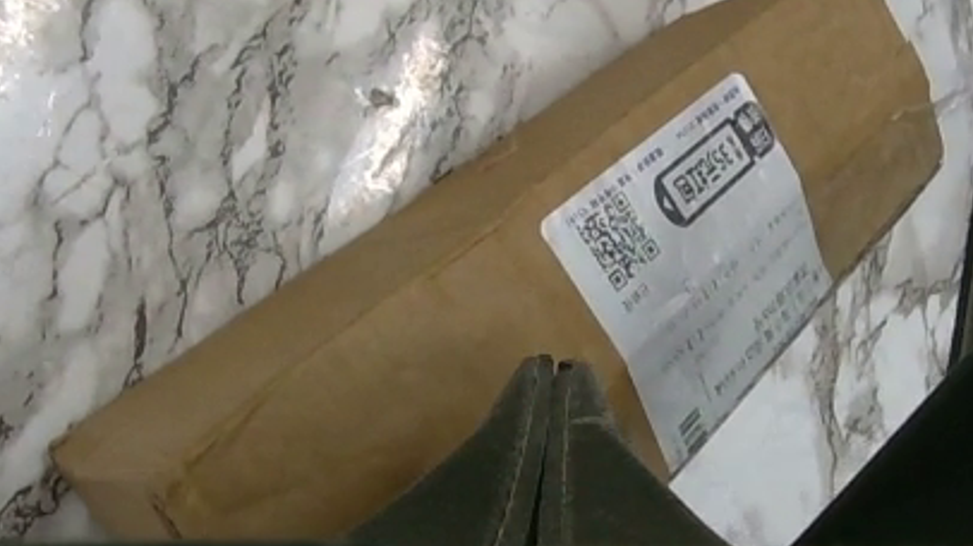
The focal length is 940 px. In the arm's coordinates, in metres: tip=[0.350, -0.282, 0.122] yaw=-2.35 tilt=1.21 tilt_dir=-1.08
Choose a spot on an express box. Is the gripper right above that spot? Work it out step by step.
Express box: pixel (396, 336)
Where the gripper would land: (313, 418)
Offset right in the image ≈ -0.018 m (measured in the arm's xy plane; from this camera angle, the point appears right of the landing spot)
Offset up in the image ≈ 0.009 m
Image right, in the arm's axes = (cos(yaw), sin(yaw)) = (cos(-2.35), sin(-2.35)) = (-0.703, -0.711)
Image up, in the arm's axes = (-sin(yaw), cos(yaw)) = (0.711, -0.703)
Move = offset right * image right + offset up * image up = -0.018 * (-0.703, -0.711) + 0.009 * (0.711, -0.703) = (0.019, 0.006) m
Target = tip + move = (0.350, -0.282) + (0.019, 0.006) = (0.369, -0.276) m
Length of the move = sqrt(0.019^2 + 0.006^2) = 0.01992 m
Lined up (within 0.02 m)? 0.01992 < 0.02, so yes
